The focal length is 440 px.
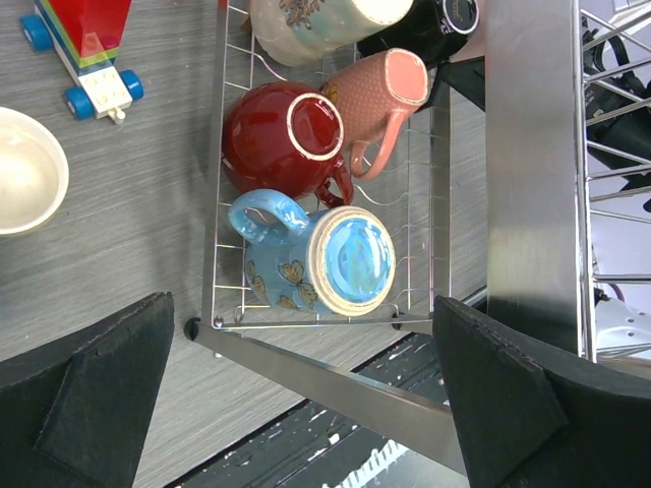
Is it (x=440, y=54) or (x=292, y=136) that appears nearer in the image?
(x=292, y=136)

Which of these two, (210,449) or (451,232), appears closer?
(210,449)

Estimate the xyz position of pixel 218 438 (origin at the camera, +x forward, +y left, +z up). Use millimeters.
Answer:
(434, 108, -195)

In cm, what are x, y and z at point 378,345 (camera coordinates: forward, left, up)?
(54.9, -6.6, -12.6)

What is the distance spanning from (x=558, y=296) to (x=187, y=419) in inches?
15.15

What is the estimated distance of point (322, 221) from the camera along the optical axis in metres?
0.326

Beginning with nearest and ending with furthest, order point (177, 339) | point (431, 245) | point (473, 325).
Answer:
point (473, 325) < point (177, 339) < point (431, 245)

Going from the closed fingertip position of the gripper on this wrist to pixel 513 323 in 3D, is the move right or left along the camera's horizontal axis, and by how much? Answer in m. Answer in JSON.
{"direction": "right", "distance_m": 0.068}

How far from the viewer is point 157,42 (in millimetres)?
420

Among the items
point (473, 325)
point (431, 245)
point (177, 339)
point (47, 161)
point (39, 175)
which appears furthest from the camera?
point (431, 245)

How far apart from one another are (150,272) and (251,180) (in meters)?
0.133

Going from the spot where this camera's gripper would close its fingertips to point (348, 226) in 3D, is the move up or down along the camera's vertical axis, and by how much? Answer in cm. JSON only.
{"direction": "up", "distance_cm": 3.2}

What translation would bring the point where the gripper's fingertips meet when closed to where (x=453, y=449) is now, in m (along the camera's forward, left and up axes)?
(0.008, -0.053, -0.055)

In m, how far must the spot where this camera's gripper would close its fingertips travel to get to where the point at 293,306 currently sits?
0.220

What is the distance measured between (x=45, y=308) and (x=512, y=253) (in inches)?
14.64

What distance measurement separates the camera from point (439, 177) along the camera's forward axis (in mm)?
550

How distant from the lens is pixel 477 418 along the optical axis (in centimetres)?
11.0

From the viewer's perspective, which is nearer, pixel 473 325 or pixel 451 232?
pixel 473 325

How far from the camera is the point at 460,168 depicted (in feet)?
2.117

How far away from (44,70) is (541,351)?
0.434 m

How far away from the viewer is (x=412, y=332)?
1.906 feet

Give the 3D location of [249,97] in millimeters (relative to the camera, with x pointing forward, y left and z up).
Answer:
(377, 66, 127)

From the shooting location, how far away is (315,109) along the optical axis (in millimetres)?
361

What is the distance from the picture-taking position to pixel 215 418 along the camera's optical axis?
43.3cm

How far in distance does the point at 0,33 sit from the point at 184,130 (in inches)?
6.49

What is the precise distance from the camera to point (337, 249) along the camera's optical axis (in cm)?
32.6
